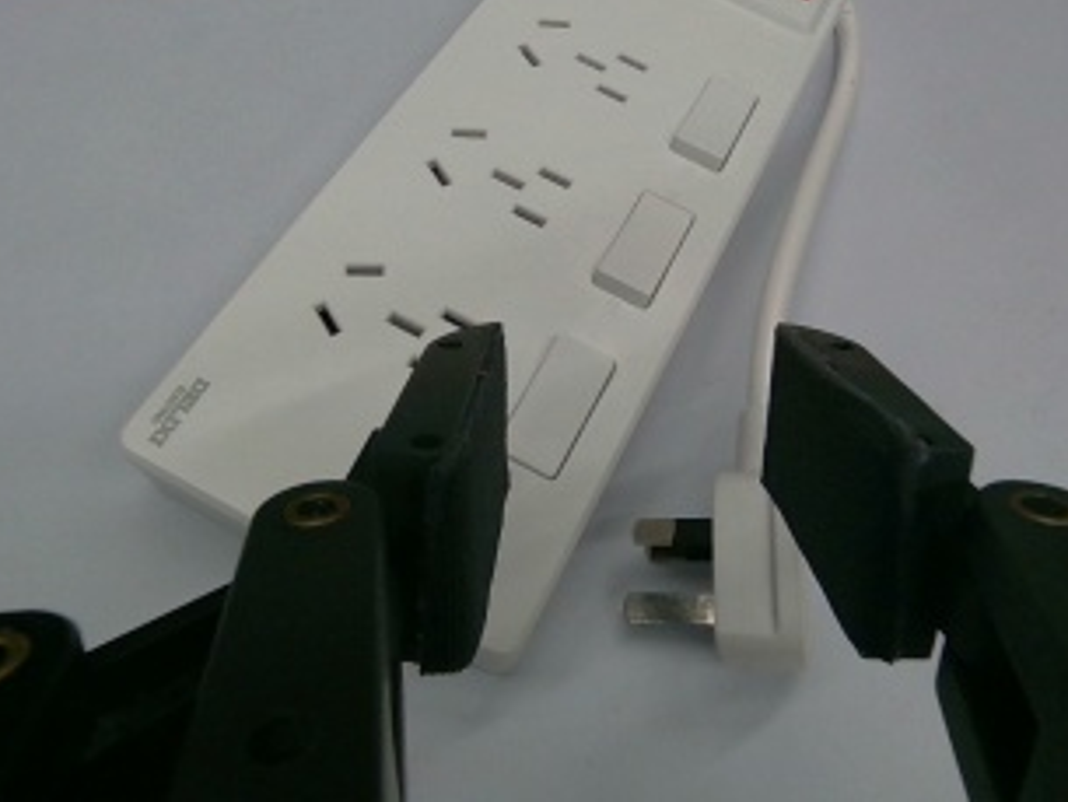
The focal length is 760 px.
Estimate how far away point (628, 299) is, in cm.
16.8
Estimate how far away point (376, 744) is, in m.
0.050
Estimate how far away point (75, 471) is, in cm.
16.1
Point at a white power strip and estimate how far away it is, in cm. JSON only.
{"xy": [530, 208], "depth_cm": 17.5}
